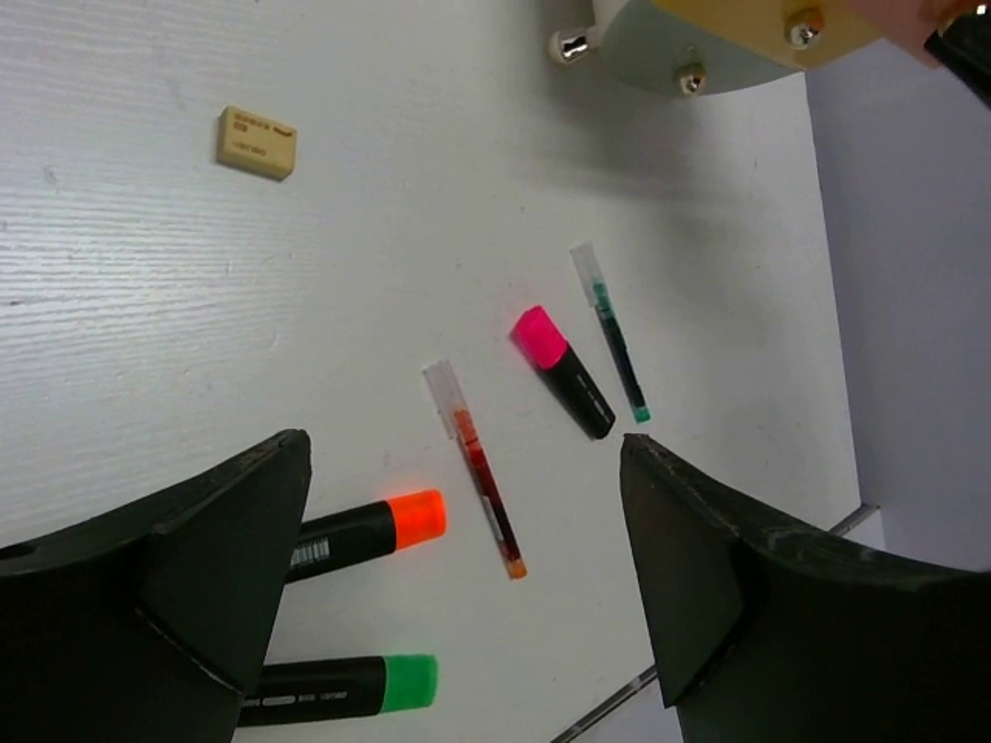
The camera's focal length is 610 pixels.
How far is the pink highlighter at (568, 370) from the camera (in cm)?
39.1
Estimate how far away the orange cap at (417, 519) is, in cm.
31.8
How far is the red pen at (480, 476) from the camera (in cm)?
37.2
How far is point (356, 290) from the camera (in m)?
0.317
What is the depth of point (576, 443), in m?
0.417
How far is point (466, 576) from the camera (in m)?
0.350
